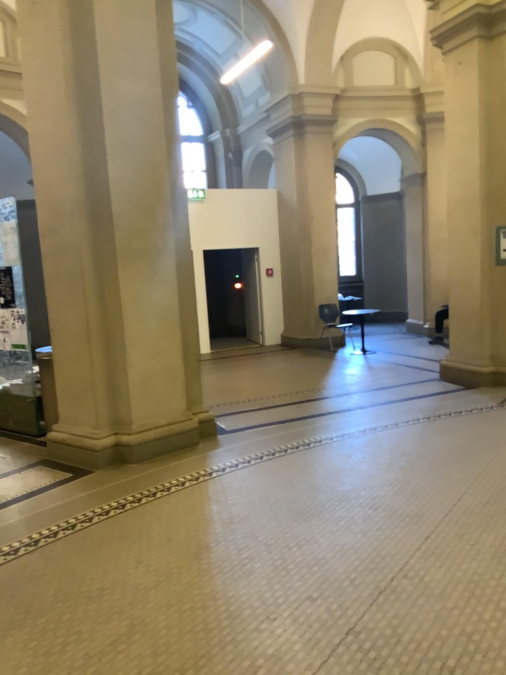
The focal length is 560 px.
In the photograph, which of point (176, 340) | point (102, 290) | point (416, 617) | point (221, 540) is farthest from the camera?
point (176, 340)

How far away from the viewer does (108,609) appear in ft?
8.50

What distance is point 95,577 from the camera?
2.87 metres

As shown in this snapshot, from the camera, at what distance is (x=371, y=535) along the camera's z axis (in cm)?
313

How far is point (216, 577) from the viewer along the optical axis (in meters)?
2.81

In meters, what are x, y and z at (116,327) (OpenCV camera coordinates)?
(-1.15, -0.03, 4.68)

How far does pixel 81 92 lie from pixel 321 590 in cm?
402

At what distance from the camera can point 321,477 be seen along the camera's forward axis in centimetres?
404

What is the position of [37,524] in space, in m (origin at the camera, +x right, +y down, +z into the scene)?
(-1.36, 1.23, 3.51)

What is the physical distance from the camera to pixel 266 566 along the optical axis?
9.45 feet

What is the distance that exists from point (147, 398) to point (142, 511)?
1.32 metres

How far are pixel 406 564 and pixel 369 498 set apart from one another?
817 millimetres

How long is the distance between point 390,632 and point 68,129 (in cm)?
418

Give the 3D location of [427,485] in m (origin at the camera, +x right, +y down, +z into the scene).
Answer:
(1.18, 1.05, 3.75)

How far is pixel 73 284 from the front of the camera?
4.69 metres

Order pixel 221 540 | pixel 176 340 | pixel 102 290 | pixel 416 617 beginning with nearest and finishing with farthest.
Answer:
pixel 416 617
pixel 221 540
pixel 102 290
pixel 176 340

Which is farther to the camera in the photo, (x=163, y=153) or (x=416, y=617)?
(x=163, y=153)

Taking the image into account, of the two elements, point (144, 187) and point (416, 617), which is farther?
point (144, 187)

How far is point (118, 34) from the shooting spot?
449 cm

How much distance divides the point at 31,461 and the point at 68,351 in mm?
1005

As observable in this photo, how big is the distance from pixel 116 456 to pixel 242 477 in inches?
46.9

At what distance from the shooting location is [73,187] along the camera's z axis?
4.57 meters
